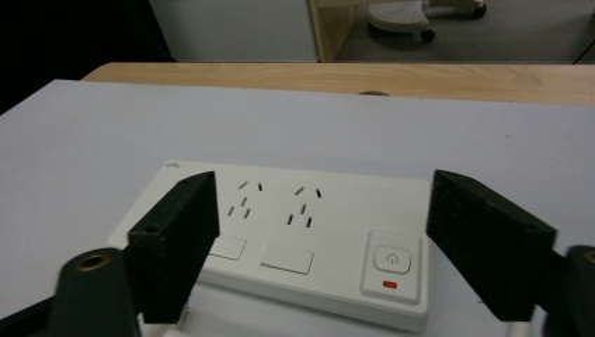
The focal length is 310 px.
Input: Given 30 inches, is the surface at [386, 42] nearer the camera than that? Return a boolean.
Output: False
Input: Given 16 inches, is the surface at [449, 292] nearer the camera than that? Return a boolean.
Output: True
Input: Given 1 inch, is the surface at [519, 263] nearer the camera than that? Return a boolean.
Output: False
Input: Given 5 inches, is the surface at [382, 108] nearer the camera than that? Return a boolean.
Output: False
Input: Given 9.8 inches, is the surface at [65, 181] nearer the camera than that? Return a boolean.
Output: False
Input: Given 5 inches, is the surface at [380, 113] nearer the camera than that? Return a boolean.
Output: False
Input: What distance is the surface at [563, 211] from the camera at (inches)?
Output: Around 7 inches.
